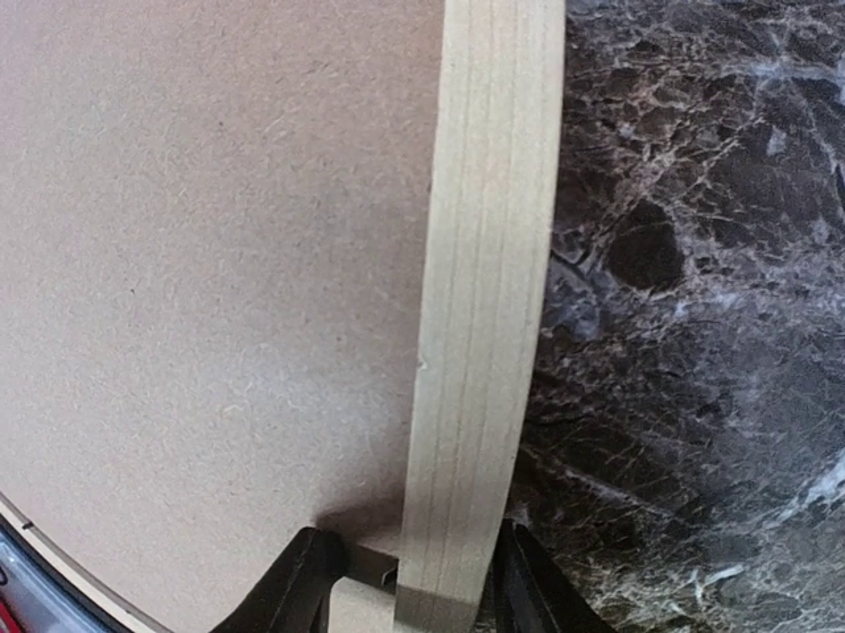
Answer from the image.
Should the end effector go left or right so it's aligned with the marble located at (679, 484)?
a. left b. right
b.
